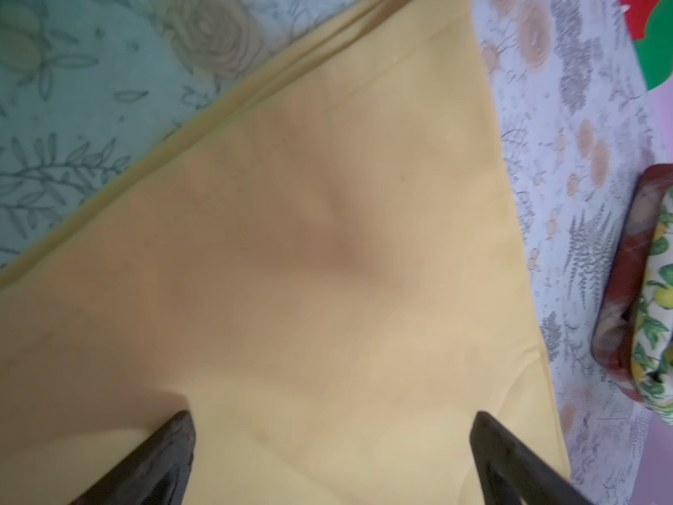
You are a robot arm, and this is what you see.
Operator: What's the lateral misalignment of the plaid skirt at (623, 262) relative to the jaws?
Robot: Right by 30.6 centimetres
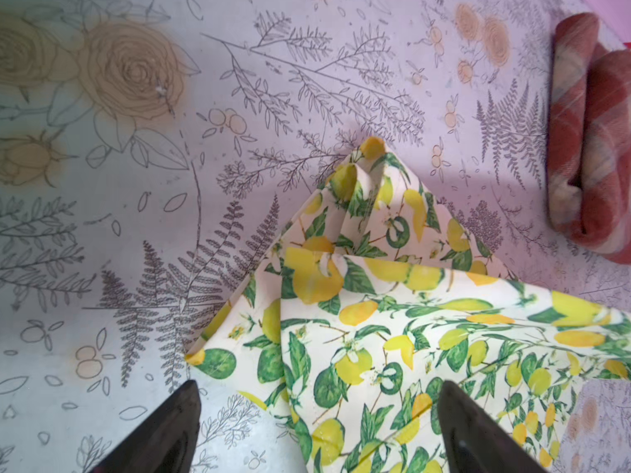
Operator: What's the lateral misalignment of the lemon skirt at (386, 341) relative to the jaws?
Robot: Right by 4.0 centimetres
